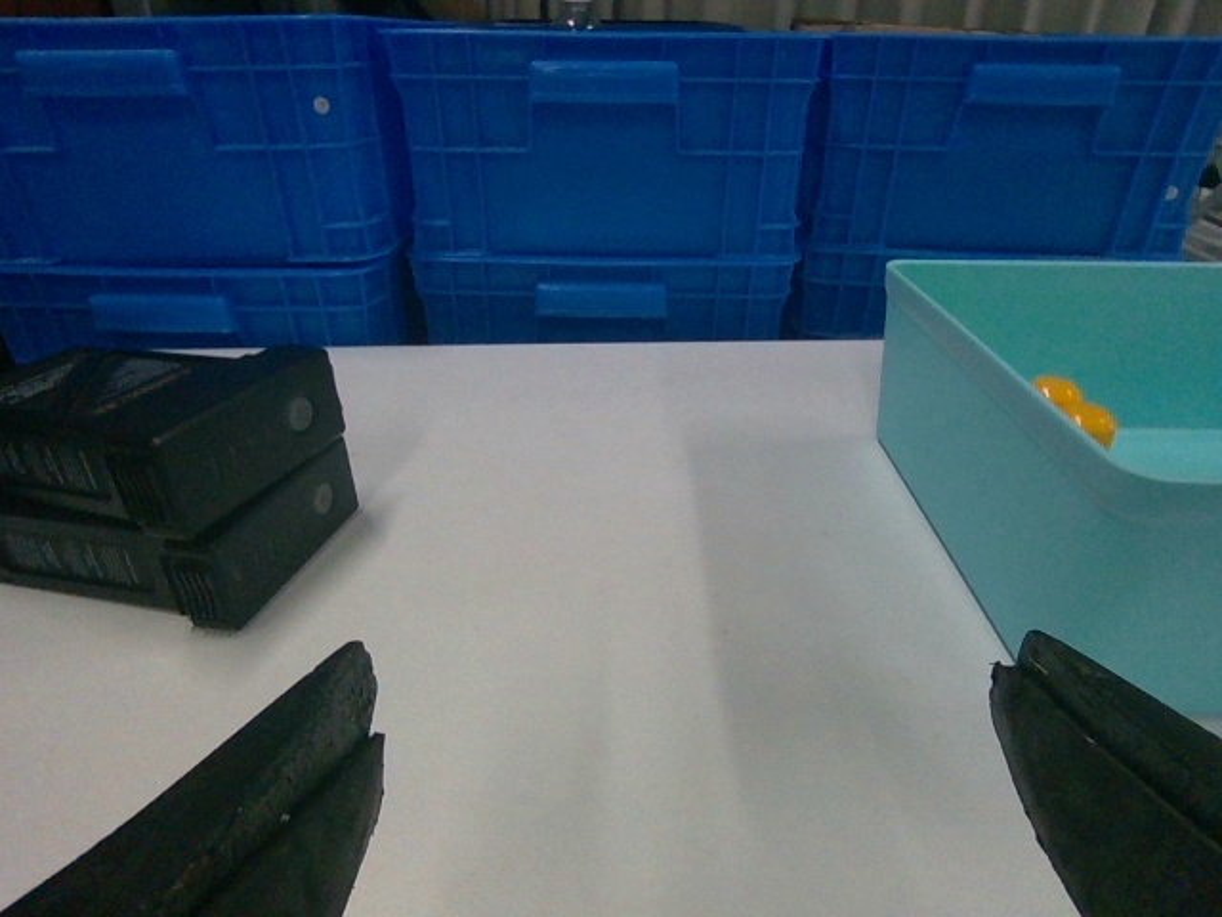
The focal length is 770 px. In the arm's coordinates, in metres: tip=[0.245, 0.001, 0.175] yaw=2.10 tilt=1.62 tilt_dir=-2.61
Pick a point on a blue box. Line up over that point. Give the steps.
Blue box: at (1032, 478)
Spot straight below the gripper: below the image
Error right in the image ≈ 0.129 m
Error up in the image ≈ 0.155 m
Image right, in the arm's axes = (cos(yaw), sin(yaw)) = (cos(2.10), sin(2.10)) = (-0.505, 0.863)
Image up, in the arm's axes = (-sin(yaw), cos(yaw)) = (-0.863, -0.505)
Move = error right × image right + error up × image up = 0.129 × (-0.505, 0.863) + 0.155 × (-0.863, -0.505) = (-0.199, 0.033) m
New position = tip + move = (0.245, 0.001) + (-0.199, 0.033) = (0.046, 0.034) m
Length of the move = √((-0.199)² + 0.033²) = 0.202 m
Lined up before the move (within 0.02 m)? 0.202 ≥ 0.02, so no
